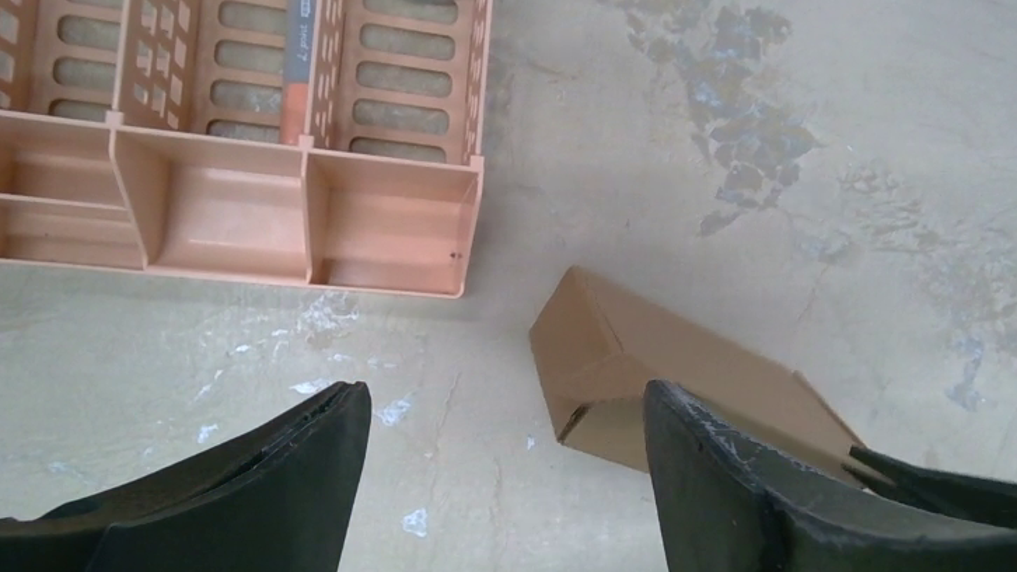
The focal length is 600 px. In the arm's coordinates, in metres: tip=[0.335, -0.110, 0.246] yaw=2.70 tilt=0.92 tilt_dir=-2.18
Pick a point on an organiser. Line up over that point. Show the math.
Organiser: pixel (95, 174)
Going straight down, the gripper lands at: (441, 358)
Gap right in the picture ≈ -0.190 m
Gap up in the picture ≈ 0.102 m
Picture right, in the arm's axes = (cos(yaw), sin(yaw)) = (cos(2.70), sin(2.70)) = (-0.904, 0.427)
Picture up, in the arm's axes = (-sin(yaw), cos(yaw)) = (-0.427, -0.904)
Move = gap right · picture right + gap up · picture up = -0.190 · (-0.904, 0.427) + 0.102 · (-0.427, -0.904) = (0.128, -0.173) m
New position = tip + move = (0.335, -0.110) + (0.128, -0.173) = (0.463, -0.283) m
Length of the move = √(0.128² + (-0.173)²) = 0.215 m
Already lined up (within 0.02 m)? 0.215 ≥ 0.02, so no
